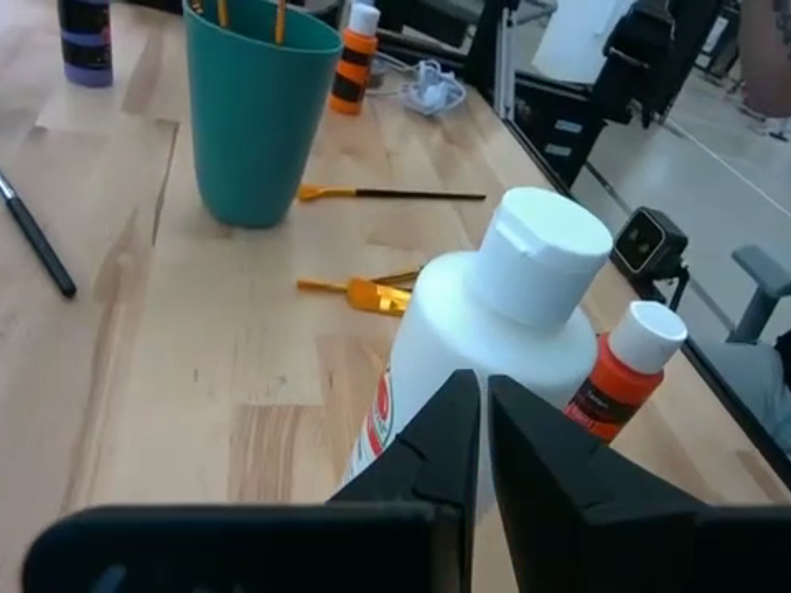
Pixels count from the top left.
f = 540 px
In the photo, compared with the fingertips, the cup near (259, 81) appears higher.
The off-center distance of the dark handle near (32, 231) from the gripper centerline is 217 mm to the left.
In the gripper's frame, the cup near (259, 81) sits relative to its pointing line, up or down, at 69 mm up.
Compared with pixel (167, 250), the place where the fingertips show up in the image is lower.
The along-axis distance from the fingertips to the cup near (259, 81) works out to 209 mm.
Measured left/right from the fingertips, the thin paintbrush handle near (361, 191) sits 69 mm to the left.
